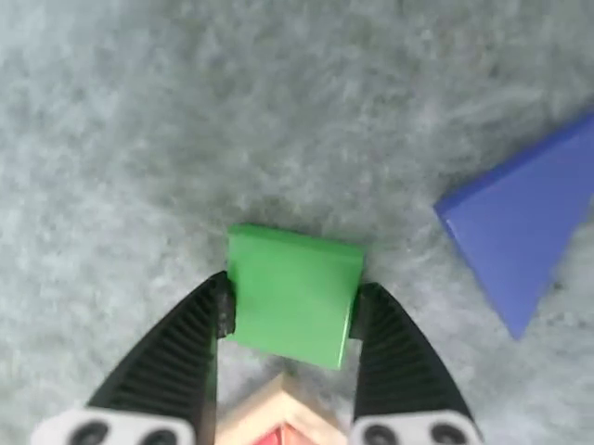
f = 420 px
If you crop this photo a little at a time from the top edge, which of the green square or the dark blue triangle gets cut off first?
The dark blue triangle
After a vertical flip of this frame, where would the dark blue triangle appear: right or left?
Right
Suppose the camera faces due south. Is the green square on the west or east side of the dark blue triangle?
East
